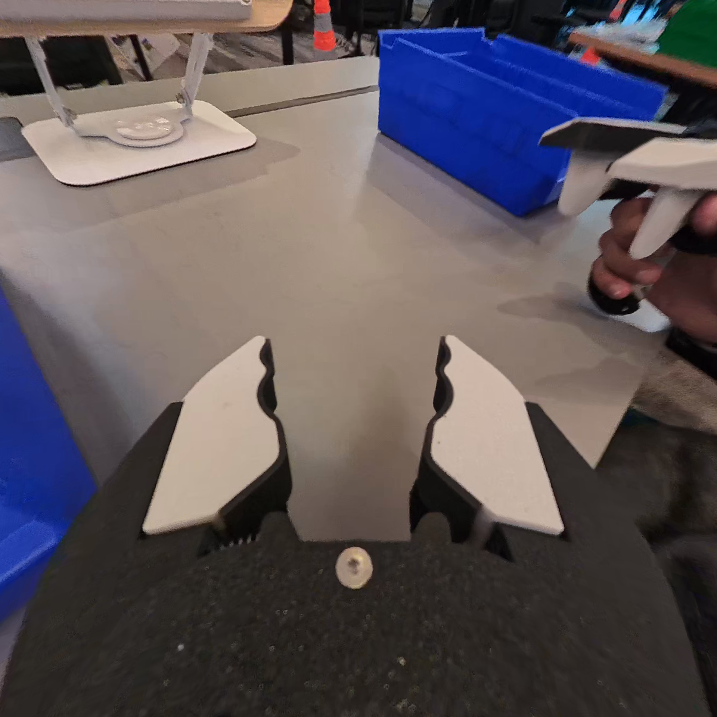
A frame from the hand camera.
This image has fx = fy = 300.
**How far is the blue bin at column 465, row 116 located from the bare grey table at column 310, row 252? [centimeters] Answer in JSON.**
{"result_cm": 24.8}

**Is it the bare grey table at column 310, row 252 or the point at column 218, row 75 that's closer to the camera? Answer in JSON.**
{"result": "bare grey table at column 310, row 252"}

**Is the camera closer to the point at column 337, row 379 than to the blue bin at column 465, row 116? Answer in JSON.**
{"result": true}

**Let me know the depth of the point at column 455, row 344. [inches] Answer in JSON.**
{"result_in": 4.6}

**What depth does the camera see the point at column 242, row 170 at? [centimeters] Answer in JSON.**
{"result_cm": 35.5}

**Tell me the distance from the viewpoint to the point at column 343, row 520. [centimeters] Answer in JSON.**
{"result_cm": 16.2}

